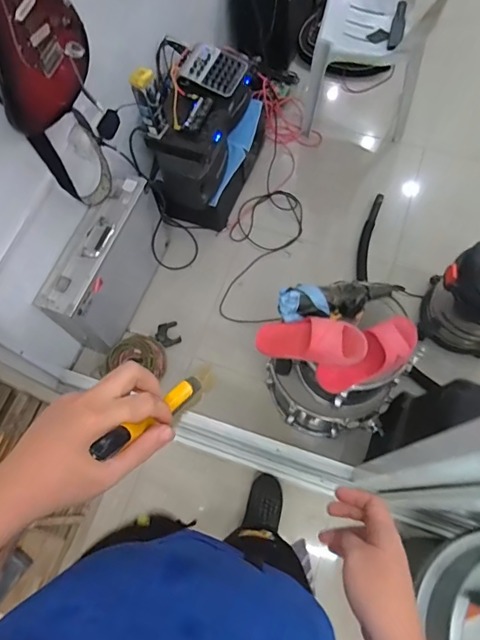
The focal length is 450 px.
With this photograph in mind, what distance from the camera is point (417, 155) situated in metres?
1.913

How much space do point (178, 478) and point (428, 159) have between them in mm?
1728

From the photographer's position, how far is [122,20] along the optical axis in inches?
53.46

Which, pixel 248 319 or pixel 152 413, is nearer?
pixel 152 413

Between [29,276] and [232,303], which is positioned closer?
[29,276]

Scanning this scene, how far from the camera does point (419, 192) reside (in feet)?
6.297

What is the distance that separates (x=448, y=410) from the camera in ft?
2.944

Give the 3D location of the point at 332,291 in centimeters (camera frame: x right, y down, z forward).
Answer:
(22.4, -6.8, 109.1)

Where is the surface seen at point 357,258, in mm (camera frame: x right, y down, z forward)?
(461, -241, 1758)

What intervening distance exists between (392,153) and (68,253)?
1430 millimetres

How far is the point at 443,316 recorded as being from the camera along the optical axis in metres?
1.585

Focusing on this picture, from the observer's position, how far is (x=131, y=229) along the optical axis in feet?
4.903

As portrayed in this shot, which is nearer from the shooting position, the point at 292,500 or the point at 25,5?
the point at 25,5

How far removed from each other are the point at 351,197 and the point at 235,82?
26.25 inches

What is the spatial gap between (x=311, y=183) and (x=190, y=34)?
0.734m

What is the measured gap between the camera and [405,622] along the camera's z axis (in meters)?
0.419

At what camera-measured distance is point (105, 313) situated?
1.526 meters

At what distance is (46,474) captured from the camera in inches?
14.46

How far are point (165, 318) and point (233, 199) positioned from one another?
0.590 m

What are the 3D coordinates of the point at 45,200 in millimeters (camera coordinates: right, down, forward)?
(-544, -334, 1255)

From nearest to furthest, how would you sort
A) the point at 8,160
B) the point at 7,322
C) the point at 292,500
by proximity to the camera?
the point at 8,160 < the point at 7,322 < the point at 292,500

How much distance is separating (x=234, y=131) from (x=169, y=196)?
0.373 metres

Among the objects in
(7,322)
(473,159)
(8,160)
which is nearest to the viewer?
(8,160)
